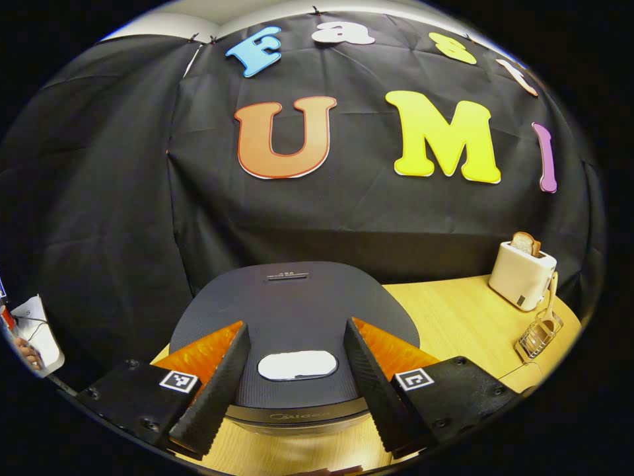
depth to the pale oval button at column 298, row 365 (centimeters): 11.7
the spot at pixel column 351, row 115 depth estimate (centimeters): 45.9
depth excess of the spot at pixel column 444, row 177 over the spot at pixel column 428, row 338 (centimeters): 12.4
